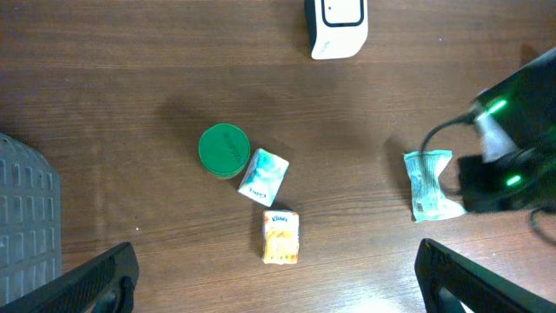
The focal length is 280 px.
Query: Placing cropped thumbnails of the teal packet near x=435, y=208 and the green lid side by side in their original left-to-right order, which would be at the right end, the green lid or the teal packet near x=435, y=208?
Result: the teal packet
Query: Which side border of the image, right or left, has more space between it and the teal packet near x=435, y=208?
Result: left
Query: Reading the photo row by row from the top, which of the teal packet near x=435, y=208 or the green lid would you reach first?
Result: the green lid
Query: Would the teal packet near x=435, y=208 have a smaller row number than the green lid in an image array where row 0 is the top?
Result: no
